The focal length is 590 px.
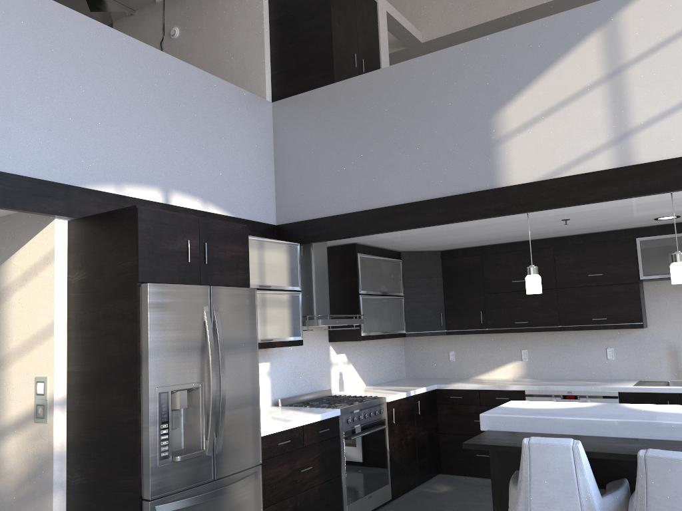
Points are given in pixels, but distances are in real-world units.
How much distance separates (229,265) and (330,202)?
1.38 metres

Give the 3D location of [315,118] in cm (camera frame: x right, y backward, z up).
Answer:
(-21, -493, 122)

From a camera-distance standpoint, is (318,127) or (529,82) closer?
(529,82)

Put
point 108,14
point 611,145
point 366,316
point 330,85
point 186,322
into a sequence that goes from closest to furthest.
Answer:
point 186,322, point 611,145, point 330,85, point 366,316, point 108,14

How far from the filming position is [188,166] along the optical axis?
14.1ft

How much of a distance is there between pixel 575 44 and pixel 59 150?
3.27m

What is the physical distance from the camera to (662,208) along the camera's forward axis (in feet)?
14.7

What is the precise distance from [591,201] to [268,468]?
263 cm

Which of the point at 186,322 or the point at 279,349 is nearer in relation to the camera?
the point at 186,322

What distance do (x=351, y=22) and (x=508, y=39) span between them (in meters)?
1.69

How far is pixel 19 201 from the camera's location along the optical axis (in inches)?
125

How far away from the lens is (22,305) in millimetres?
3507

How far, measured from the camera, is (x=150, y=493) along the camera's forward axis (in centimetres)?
294

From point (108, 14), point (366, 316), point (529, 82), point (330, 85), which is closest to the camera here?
point (529, 82)

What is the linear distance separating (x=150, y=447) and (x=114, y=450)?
26 cm

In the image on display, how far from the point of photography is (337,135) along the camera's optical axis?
4.80m

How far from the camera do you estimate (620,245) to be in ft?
17.8

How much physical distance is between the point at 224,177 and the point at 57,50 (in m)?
1.47

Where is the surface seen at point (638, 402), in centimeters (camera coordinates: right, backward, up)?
(250, -497, -116)

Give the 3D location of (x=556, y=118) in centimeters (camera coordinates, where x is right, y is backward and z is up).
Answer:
(141, -386, 96)

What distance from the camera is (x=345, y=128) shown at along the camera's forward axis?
476cm

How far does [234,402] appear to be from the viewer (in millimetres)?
3480

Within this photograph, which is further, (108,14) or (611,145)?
(108,14)
